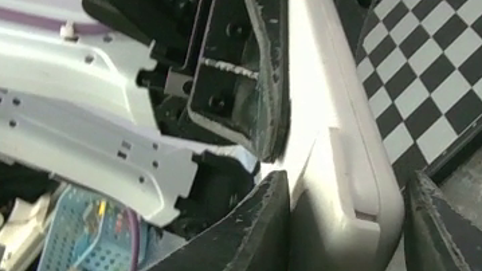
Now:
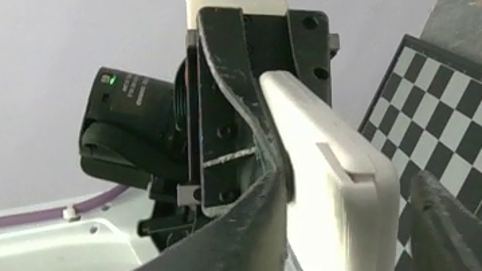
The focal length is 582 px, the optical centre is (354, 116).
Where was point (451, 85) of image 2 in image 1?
[473, 1]
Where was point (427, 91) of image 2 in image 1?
[445, 0]
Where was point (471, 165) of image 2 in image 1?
[471, 87]
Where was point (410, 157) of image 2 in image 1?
[407, 59]
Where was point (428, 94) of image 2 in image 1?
[445, 3]
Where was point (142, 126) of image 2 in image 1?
moved
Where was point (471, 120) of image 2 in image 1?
out of view
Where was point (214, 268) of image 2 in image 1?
on the gripper
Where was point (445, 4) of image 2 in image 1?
out of view
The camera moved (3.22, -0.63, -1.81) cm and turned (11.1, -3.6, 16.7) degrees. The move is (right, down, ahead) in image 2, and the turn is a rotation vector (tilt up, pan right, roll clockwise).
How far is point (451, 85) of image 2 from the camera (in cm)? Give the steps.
Match in image 1: (473, 1)
Lens distortion: small
Corrected for the turn = (473, 1) rotated by (-11.1, 3.6, -16.7) degrees = (486, 79)
Parallax in x = 486 - 451 = 35 px
Pixels from centre = 486 - 354 = 132 px
Depth = (focal length * move right - pixels from centre * move ahead) / parallax = (582 * 3.22 - 132 * (-1.81)) / 35 = (1874.04 - (-238.92)) / 35 = 2112.96 / 35 = 60.4 cm
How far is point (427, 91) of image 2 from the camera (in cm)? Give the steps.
Match in image 1: (445, 0)
Lens distortion: small
Corrected for the turn = (445, 0) rotated by (-11.1, 3.6, -16.7) degrees = (459, 86)
Parallax in x = 459 - 427 = 32 px
Pixels from centre = 459 - 354 = 105 px
Depth = (focal length * move right - pixels from centre * move ahead) / parallax = (582 * 3.22 - 105 * (-1.81)) / 32 = (1874.04 - (-190.05)) / 32 = 2064.09 / 32 = 64.5 cm
